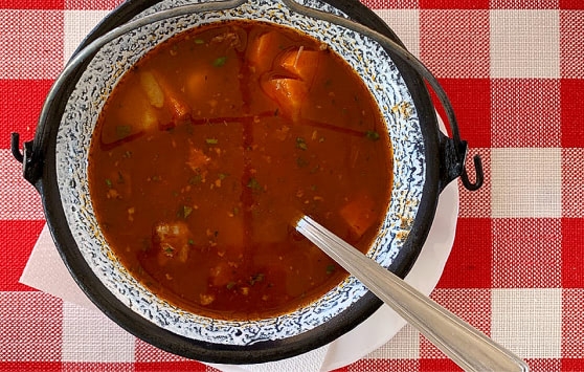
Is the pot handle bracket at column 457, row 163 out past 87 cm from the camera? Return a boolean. false
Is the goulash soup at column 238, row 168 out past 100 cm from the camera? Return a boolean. false
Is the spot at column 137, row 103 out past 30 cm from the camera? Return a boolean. true
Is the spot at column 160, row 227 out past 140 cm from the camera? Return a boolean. false
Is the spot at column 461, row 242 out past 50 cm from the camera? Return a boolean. true
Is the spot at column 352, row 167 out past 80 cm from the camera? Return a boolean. false
